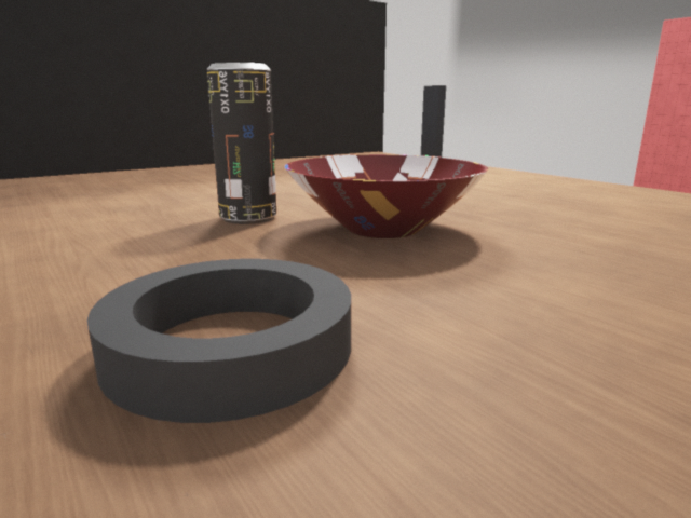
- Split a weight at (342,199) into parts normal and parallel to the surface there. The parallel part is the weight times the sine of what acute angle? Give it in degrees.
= 48
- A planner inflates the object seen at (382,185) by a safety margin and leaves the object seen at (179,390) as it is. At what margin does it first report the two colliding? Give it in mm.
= 94
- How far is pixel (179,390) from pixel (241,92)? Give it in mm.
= 295
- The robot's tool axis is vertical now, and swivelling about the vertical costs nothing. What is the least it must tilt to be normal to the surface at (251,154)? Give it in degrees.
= 90
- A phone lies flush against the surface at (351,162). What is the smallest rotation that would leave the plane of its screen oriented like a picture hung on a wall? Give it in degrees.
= 35
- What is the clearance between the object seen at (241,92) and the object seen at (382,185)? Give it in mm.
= 21
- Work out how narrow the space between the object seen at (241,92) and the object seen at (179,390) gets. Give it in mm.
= 170
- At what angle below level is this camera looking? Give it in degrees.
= 18
